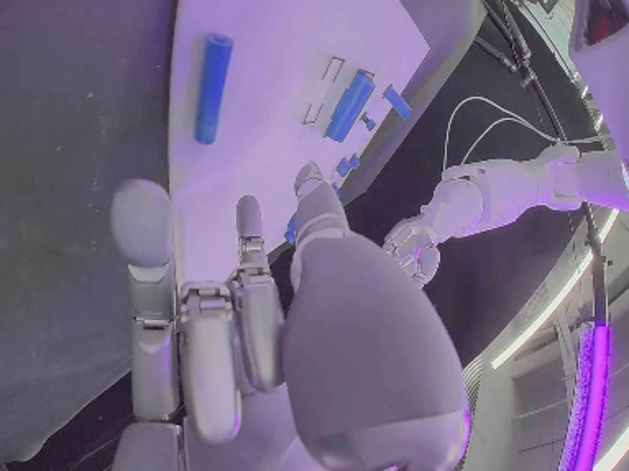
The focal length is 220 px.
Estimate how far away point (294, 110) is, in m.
0.18
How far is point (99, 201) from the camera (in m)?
0.10
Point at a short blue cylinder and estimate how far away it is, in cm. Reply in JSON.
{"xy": [215, 48], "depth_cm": 8.2}
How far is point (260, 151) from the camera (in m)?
0.19
